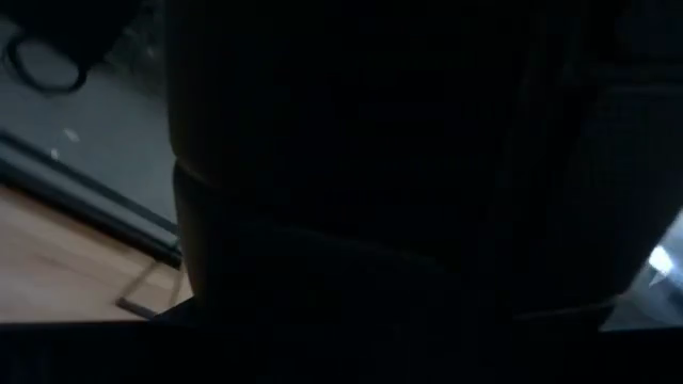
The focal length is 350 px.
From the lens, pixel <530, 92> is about 4.9cm away.
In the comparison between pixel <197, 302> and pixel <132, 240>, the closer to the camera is pixel <197, 302>.
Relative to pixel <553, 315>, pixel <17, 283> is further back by 26.4cm.
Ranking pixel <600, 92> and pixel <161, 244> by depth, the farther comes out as pixel <161, 244>.
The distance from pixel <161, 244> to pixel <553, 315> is 53.1cm.
